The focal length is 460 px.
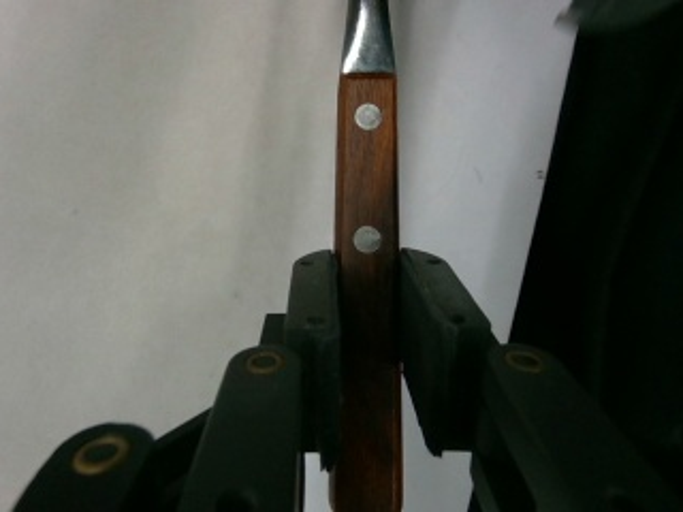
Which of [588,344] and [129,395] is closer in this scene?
[129,395]

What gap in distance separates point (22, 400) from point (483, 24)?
0.624 feet

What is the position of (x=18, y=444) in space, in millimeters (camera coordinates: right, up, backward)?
(-98, -57, -136)

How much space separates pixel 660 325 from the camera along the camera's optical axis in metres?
0.19

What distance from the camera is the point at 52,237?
140 millimetres

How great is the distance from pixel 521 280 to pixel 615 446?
0.355 feet

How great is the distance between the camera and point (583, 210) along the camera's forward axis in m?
0.20

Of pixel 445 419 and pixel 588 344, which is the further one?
pixel 588 344

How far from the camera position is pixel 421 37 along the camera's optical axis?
6.08 inches

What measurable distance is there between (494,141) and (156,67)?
112 mm

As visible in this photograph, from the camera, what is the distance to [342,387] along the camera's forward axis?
0.09m

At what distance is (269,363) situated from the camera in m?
0.07

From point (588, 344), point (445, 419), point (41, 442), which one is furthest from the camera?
point (588, 344)

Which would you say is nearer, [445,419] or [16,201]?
[445,419]

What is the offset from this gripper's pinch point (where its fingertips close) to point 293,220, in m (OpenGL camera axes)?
(-0.022, 0.019, -0.034)

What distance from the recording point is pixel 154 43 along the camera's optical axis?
0.15m

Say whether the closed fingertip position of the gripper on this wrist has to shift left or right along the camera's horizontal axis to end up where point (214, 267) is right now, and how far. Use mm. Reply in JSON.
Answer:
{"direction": "left", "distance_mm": 46}

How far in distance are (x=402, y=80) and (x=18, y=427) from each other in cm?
16.2

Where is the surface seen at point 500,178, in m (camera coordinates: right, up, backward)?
(0.052, 0.026, -0.154)

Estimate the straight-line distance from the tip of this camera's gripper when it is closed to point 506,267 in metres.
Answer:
0.06

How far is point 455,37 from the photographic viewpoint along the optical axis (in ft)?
0.51

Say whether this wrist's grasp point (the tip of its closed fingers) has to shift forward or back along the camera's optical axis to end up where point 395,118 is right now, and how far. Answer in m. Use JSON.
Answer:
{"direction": "back", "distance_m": 0.024}

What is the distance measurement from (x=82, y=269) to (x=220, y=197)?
0.05 m

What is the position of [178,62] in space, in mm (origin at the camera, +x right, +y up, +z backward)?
(-52, 62, -147)

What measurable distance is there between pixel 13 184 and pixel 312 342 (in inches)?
4.97

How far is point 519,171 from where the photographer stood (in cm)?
15.4

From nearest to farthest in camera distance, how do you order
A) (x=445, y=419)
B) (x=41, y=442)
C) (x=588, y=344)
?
(x=445, y=419)
(x=41, y=442)
(x=588, y=344)
